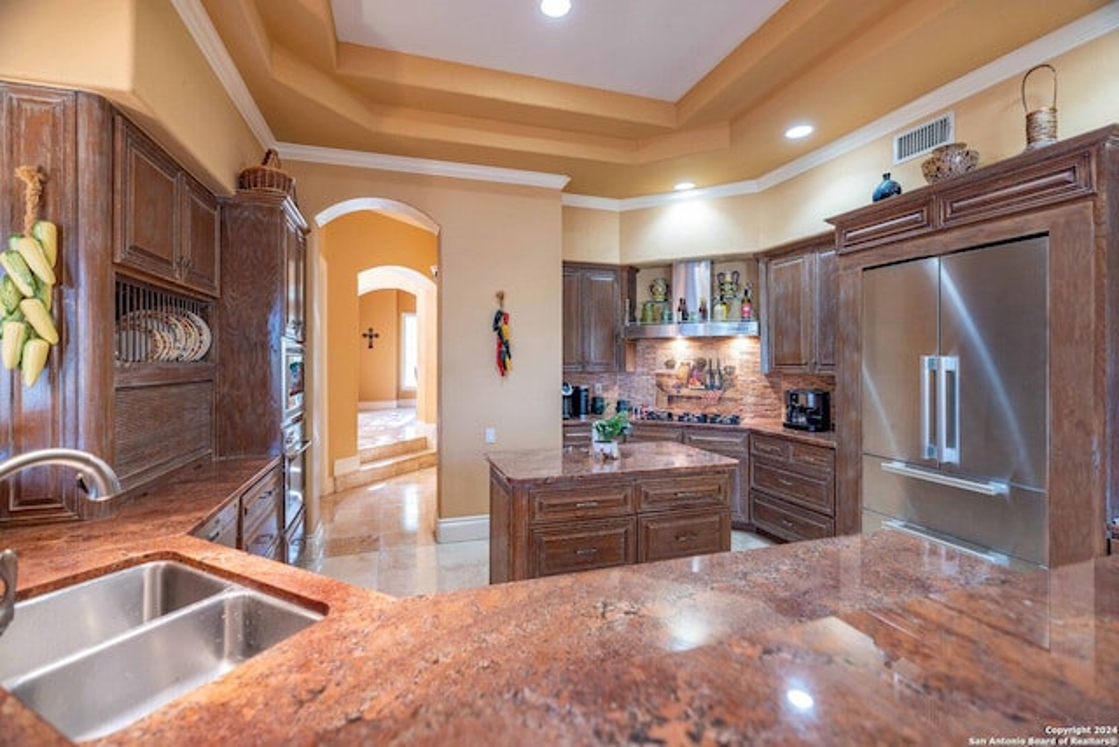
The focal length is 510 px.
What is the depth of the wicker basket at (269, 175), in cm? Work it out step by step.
Opposite edges: (236, 180), (294, 180)
Actual span ≈ 32.7 cm
Span in pixels = 294 - 236 = 58 px
Distance from the camera = focal length × actual span / span in pixels = 510 × 32.7 / 58 = 287.5 cm
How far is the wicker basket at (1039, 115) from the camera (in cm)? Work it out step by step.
Opposite edges: (1038, 64), (1038, 147)
Actual span ≈ 38.7 cm
Span in pixels = 147 - 64 = 83 px
Distance from the camera = focal length × actual span / span in pixels = 510 × 38.7 / 83 = 237.8 cm
